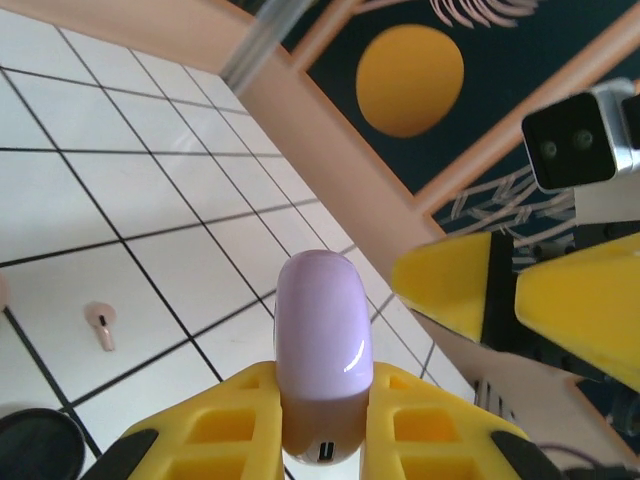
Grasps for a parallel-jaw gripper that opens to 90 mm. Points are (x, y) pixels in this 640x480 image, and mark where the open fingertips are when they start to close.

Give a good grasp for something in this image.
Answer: [[73, 310], [136, 357]]

